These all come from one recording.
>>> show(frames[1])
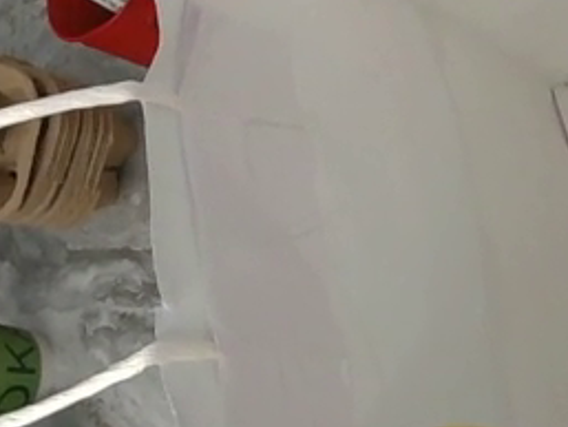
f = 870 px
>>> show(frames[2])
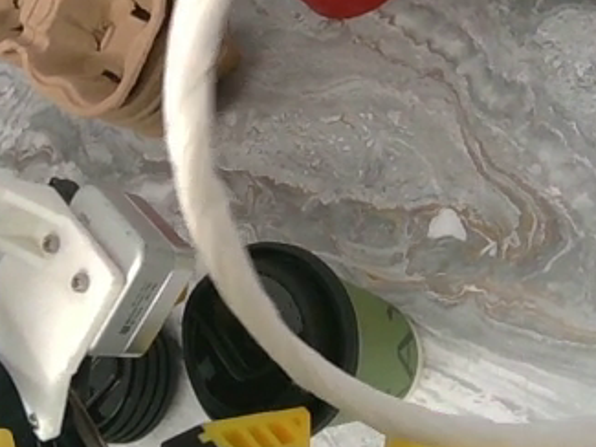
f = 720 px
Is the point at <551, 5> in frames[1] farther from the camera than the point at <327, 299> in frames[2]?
Yes

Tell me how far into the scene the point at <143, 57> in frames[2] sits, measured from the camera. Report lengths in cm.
Approx. 41.0 cm

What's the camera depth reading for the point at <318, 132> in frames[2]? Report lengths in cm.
Approx. 46.8 cm

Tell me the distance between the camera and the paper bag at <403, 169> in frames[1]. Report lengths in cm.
Approx. 28.1 cm

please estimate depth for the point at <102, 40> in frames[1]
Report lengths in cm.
Approx. 51.5 cm

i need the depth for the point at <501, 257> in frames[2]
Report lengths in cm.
Approx. 39.1 cm

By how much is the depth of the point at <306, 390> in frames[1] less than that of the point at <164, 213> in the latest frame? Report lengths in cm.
31.1 cm

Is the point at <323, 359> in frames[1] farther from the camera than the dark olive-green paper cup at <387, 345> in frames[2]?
No

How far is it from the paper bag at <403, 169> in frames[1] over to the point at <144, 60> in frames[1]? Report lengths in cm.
Approx. 31.0 cm

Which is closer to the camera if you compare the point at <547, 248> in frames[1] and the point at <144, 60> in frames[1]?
The point at <547, 248> in frames[1]

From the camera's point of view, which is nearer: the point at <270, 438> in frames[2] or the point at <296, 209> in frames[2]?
The point at <270, 438> in frames[2]

